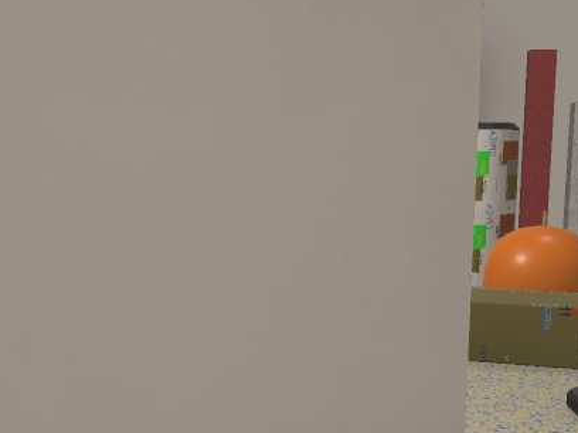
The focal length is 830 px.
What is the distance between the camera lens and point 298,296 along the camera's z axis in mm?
236

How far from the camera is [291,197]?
0.233 meters

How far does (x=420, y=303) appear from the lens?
0.248 m

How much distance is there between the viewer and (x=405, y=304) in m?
0.247

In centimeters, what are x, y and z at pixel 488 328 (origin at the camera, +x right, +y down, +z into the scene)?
(10.9, 6.2, 45.7)

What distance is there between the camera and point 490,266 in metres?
0.534

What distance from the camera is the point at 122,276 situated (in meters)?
0.221

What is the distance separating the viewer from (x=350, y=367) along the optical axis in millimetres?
243

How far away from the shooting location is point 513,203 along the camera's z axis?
1.979 feet

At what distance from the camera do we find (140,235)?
22.1 cm
